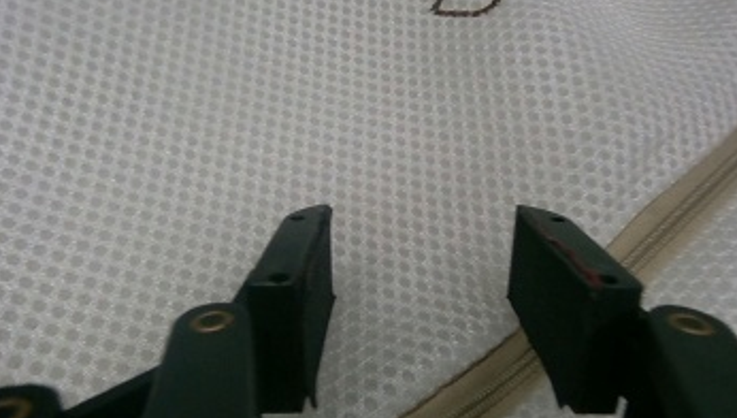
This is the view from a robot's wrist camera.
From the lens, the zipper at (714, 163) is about 15.7 cm away.
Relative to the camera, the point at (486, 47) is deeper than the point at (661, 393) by 12.0 cm.
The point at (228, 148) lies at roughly 16.2 cm from the camera.
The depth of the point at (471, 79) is 17.5 cm.
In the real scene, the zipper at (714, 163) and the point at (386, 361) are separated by 13.5 cm, point to point.
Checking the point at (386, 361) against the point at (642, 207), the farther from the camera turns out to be the point at (642, 207).
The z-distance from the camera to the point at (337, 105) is 17.3 cm.
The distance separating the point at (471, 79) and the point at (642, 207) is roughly 7.5 cm.
